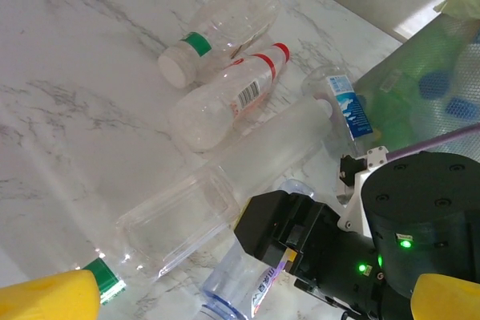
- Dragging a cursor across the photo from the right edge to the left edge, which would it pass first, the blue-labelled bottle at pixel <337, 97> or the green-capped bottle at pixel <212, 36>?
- The blue-labelled bottle.
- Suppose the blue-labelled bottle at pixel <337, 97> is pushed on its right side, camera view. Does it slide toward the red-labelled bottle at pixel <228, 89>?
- Yes.
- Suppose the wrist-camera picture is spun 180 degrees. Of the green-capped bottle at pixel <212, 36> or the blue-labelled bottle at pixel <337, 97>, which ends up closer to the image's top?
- The blue-labelled bottle.
